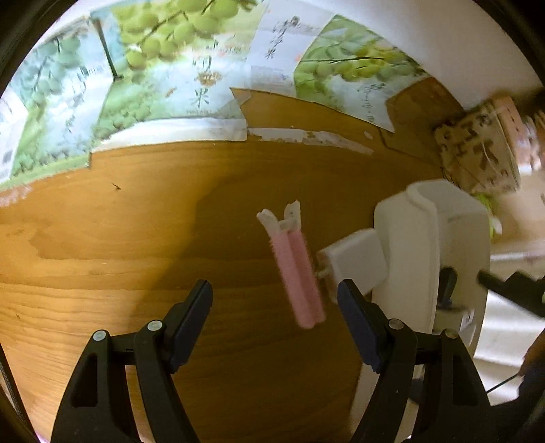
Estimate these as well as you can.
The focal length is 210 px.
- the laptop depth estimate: Laptop not visible.
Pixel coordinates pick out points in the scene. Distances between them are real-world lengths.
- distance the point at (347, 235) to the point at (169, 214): 16.7 cm.
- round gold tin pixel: Not in frame.
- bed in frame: 0.
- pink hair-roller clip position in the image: (299, 273)
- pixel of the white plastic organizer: (425, 256)
